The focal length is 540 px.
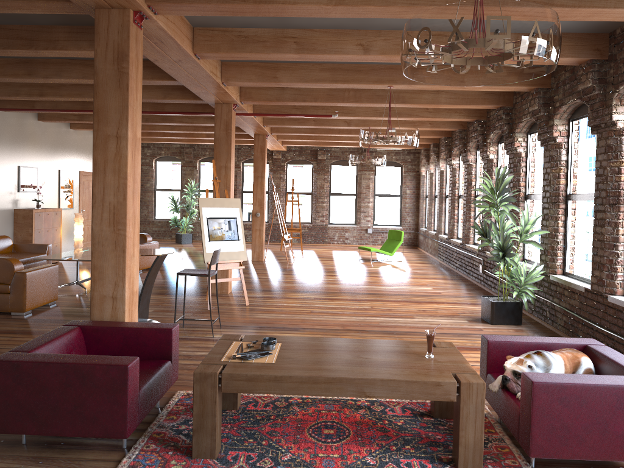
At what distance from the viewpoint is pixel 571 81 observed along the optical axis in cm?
644

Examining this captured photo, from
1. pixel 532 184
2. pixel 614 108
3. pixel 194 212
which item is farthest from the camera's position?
pixel 194 212

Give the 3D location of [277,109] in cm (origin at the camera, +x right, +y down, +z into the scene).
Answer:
(-65, -186, 1012)

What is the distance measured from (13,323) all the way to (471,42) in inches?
248

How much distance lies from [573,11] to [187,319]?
4.97 meters

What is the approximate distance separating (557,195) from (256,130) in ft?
23.2

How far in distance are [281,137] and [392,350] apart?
11190 millimetres

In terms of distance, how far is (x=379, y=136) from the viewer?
692cm

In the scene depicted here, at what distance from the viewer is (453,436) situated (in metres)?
3.34

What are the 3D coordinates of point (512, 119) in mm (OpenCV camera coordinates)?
(3164, -1421, 8533)

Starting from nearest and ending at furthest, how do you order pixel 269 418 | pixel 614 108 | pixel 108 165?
1. pixel 269 418
2. pixel 108 165
3. pixel 614 108

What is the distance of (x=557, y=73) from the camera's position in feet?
22.4

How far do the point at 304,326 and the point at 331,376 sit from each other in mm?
3512

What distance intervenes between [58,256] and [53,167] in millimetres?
4637

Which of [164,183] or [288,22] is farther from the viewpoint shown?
[164,183]

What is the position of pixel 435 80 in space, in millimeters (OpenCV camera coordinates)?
(737, -766, 3224)

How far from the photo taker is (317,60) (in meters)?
5.92

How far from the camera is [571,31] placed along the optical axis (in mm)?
5550

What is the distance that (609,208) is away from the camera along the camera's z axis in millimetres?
5605

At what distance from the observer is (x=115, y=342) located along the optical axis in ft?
13.5

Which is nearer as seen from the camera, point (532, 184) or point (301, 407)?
point (301, 407)

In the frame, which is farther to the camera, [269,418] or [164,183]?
[164,183]

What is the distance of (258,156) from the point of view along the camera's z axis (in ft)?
43.0
